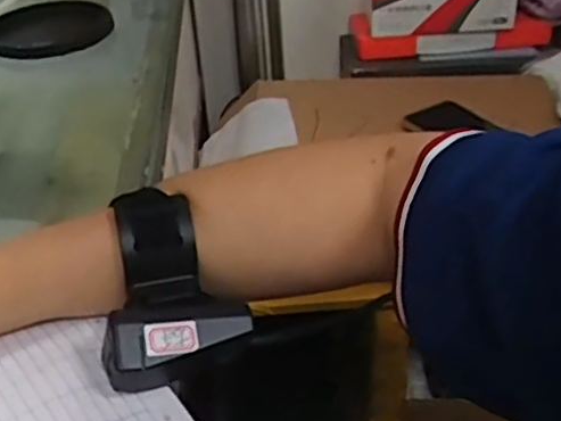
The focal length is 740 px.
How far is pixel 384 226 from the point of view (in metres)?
0.36

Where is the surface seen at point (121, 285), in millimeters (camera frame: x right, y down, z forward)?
(-77, 36, 355)

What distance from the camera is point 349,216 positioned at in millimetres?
360

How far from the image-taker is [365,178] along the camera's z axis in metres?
0.36

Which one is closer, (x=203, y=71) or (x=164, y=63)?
(x=164, y=63)

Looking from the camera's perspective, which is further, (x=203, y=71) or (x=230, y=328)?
(x=203, y=71)

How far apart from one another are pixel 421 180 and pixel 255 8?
0.69 metres

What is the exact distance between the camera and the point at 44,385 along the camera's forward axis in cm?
33.8

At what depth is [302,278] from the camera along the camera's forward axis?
0.37 m

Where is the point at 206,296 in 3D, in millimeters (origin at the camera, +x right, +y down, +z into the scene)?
(-37, 43, 369)

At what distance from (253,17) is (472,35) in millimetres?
298

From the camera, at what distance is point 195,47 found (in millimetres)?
1007

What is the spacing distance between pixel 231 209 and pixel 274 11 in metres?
0.68

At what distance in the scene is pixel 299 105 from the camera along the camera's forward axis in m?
0.87

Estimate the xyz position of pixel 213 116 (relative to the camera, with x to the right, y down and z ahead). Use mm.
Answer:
(-97, -136, 1065)

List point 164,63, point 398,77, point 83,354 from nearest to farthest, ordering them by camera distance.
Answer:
point 83,354
point 164,63
point 398,77

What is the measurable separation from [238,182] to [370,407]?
0.56 m

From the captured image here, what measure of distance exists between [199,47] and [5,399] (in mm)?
742

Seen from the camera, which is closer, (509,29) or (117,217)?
(117,217)

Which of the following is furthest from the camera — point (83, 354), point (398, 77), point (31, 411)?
point (398, 77)

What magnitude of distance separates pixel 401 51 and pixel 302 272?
700mm

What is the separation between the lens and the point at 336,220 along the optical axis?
1.180ft

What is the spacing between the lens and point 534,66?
3.187ft
